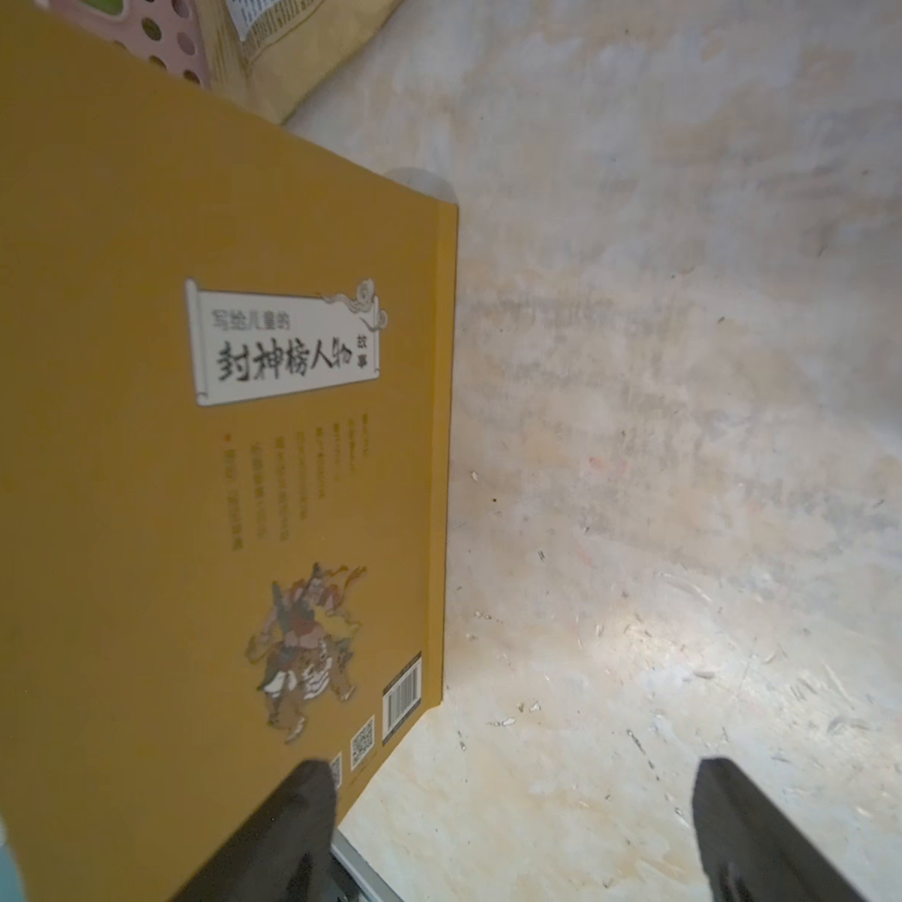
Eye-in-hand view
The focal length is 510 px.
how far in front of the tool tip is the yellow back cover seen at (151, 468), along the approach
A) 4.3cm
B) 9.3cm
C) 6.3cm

A)

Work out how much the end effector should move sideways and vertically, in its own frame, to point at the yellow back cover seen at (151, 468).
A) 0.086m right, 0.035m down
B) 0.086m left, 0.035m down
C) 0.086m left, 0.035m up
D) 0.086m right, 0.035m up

C)

